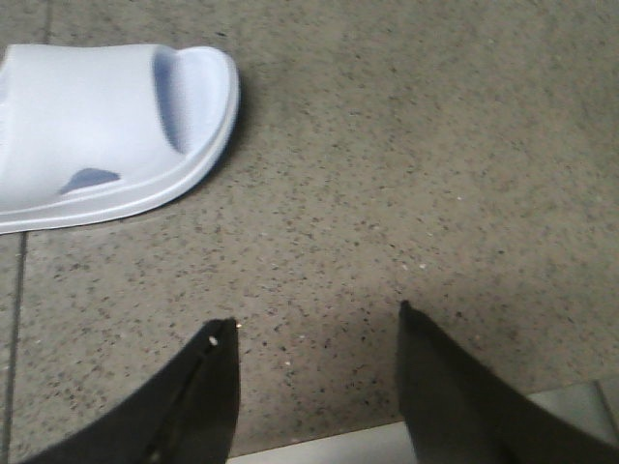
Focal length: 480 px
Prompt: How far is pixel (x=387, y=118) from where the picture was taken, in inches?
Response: 12.1 inches.

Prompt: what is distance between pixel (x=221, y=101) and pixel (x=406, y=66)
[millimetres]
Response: It comes to 132 millimetres.

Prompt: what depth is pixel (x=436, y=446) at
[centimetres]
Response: 8.7 centimetres from the camera.

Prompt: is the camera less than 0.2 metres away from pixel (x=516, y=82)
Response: No

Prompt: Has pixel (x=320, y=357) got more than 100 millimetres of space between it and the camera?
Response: Yes

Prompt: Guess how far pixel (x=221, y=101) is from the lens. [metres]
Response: 0.279 metres.

